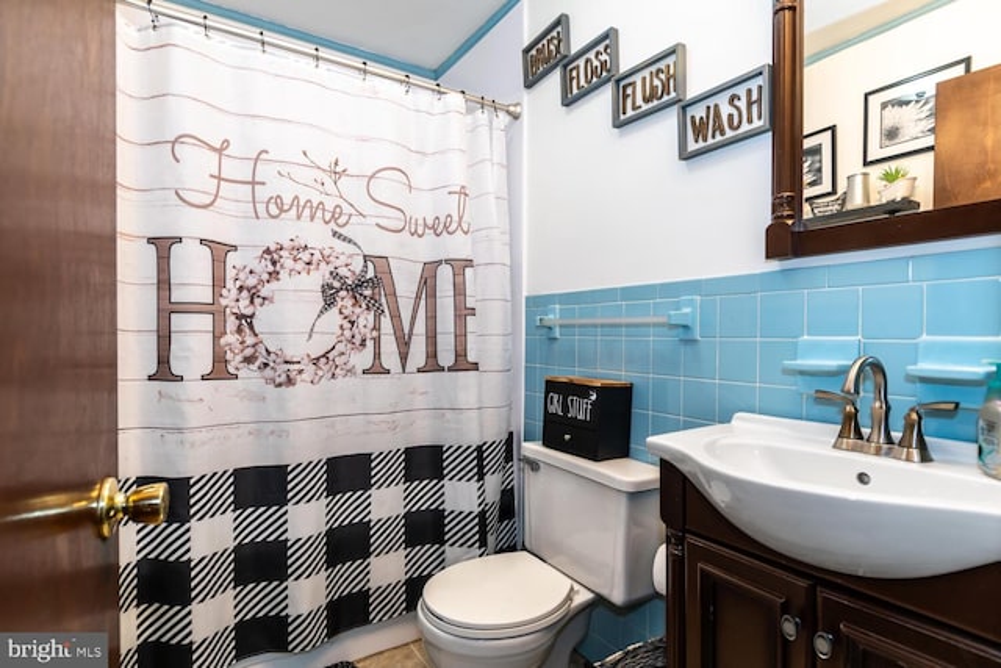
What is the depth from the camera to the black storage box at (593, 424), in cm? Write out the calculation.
Edges: (542, 418), (631, 418)
Physical size across the line of sight ≈ 25.8 cm
Apparent size = 631 - 542 = 89 px
Focal length ≈ 510 px
Distance from the camera = focal length * physical size / apparent size = 510 * 25.8 / 89 = 147.8 cm
